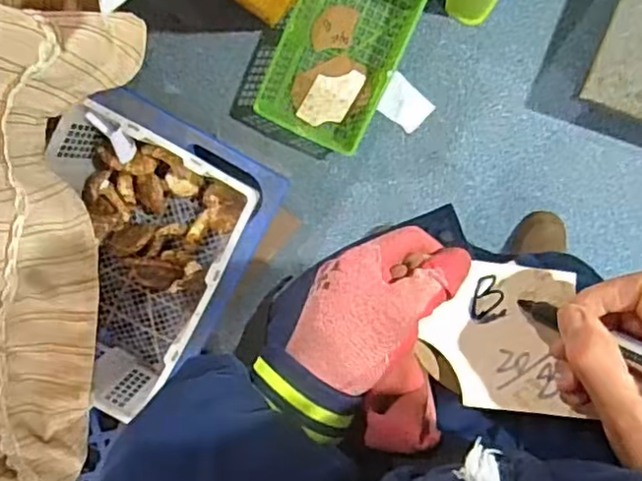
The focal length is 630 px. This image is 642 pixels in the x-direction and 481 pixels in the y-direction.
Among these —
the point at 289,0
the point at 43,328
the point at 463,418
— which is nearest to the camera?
the point at 463,418

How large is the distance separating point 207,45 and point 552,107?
69.4 centimetres

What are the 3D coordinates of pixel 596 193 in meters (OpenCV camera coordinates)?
(0.537, -0.092, 1.237)

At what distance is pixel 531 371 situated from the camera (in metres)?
0.37

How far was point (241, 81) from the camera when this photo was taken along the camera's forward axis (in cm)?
129.1

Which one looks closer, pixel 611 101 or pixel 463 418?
pixel 463 418

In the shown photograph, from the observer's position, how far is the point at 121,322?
1.22 meters

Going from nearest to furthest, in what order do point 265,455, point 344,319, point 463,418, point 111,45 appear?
point 265,455, point 344,319, point 463,418, point 111,45

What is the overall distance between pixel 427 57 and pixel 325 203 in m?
0.35

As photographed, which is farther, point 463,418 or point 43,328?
point 43,328

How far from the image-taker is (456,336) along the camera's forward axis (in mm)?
374

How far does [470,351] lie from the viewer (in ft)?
1.22

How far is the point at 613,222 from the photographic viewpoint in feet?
4.08

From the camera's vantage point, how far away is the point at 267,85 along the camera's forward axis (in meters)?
1.19

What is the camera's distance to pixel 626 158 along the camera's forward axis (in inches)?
47.81

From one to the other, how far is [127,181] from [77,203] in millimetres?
164

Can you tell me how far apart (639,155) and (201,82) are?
0.87 metres

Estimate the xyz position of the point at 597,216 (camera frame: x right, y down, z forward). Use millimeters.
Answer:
(543, -46, 1246)

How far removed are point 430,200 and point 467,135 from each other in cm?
14.6

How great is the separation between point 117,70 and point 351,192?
0.52 metres

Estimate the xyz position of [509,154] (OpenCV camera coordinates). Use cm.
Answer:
(37.1, -16.8, 124.9)

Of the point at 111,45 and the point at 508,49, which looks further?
the point at 508,49

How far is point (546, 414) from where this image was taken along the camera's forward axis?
0.37 m
